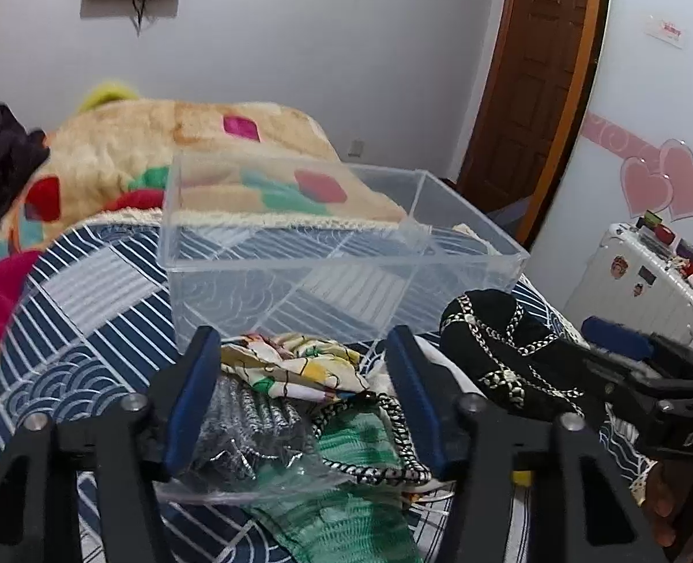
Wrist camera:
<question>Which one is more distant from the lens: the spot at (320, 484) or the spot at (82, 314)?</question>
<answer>spot at (82, 314)</answer>
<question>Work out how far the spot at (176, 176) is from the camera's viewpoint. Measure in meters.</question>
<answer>0.227</answer>
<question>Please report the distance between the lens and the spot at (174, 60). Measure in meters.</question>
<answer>1.123</answer>
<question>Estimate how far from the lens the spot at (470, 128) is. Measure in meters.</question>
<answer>2.138</answer>
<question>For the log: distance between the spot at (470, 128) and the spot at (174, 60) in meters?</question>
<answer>1.864</answer>
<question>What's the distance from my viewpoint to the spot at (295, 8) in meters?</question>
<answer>1.219</answer>
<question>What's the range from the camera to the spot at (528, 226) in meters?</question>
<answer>1.293</answer>
